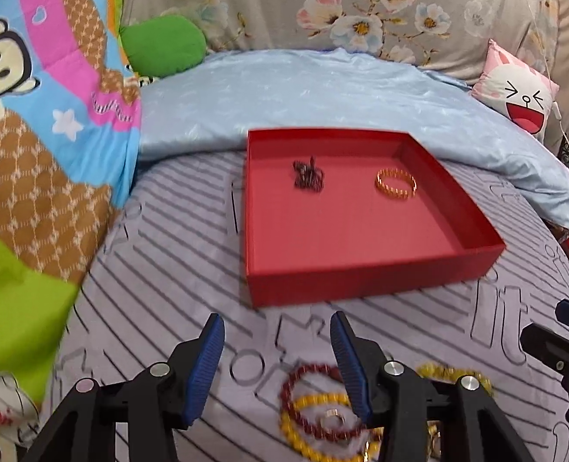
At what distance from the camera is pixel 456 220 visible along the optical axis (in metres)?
0.265

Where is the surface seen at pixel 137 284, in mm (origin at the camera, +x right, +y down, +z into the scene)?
(-136, 48, 217)

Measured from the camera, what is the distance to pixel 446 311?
0.200 m

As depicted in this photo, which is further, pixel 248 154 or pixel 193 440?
pixel 248 154

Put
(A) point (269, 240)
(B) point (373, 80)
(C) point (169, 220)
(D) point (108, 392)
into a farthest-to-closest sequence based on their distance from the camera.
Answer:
(B) point (373, 80) → (C) point (169, 220) → (A) point (269, 240) → (D) point (108, 392)

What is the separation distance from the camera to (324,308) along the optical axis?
0.677 feet

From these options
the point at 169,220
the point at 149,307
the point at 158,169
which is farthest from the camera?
the point at 158,169

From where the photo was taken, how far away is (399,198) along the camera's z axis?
31.1 centimetres

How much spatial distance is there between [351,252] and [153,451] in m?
0.231

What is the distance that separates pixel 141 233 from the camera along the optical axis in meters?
0.266

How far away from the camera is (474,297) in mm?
207

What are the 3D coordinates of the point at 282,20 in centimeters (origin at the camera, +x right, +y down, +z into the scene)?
(0.2, -82.3, 80.6)

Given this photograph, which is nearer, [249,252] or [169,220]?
[249,252]

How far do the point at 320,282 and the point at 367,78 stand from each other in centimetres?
76.0

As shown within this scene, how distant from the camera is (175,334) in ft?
0.612

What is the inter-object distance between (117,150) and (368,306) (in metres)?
0.395

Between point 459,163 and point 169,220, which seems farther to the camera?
point 459,163

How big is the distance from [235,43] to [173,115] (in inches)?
28.21

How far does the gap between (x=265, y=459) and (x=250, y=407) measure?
0.128 ft

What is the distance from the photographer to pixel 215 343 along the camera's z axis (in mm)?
101

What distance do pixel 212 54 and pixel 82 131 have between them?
786mm

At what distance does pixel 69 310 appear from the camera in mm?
203

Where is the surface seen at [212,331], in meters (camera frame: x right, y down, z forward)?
(-0.029, 0.040, 0.099)
